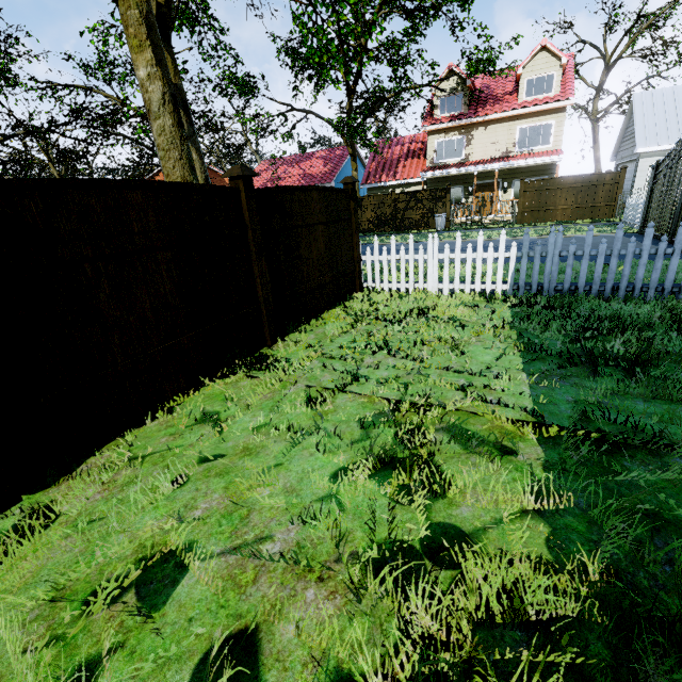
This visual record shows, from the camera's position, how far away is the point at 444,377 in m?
3.20

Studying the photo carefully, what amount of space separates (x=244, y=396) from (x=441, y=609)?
250 centimetres

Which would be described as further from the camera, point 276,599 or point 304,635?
point 276,599

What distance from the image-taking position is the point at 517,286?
6168 millimetres

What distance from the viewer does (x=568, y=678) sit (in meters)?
1.26

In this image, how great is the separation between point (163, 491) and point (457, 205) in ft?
79.0

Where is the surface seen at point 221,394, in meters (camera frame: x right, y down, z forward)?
(-1.25, 0.56, 3.54)

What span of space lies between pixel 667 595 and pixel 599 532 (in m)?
0.32

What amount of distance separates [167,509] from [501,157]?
85.5ft

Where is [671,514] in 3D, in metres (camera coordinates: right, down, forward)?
(1.80, 0.94, 1.85)

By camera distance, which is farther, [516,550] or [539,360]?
[539,360]

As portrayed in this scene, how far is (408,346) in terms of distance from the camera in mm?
4324

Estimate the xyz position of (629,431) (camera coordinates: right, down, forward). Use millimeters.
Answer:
(2042, 638, 2416)

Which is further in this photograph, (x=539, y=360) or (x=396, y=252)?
(x=396, y=252)

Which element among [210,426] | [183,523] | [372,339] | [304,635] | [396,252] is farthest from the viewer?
[396,252]

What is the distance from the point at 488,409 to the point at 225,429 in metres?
2.25

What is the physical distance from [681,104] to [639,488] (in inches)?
1113

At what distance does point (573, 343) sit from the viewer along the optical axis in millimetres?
4012

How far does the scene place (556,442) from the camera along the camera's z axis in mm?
2455

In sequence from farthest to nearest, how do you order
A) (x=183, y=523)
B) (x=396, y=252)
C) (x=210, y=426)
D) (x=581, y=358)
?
(x=396, y=252) → (x=581, y=358) → (x=210, y=426) → (x=183, y=523)

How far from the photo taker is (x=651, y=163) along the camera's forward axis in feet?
63.4

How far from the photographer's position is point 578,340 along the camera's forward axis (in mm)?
4023

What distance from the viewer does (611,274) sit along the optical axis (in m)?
5.50
